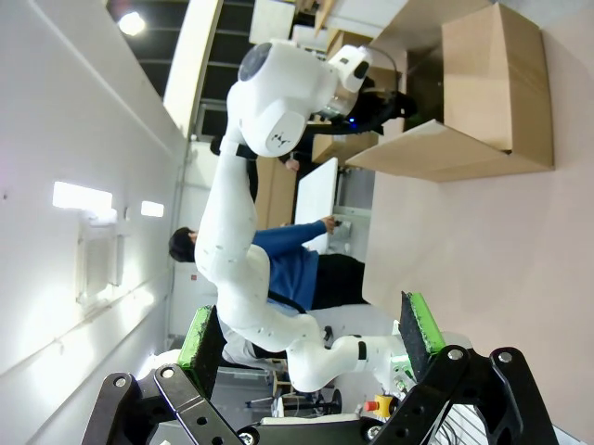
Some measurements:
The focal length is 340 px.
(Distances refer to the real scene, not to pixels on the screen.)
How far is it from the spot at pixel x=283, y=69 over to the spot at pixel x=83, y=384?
Looks like 2.88 m.
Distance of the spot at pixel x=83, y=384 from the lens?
Roughly 2.18 m from the viewpoint.
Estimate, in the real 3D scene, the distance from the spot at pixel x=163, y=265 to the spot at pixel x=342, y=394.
Approximately 3.09 m.
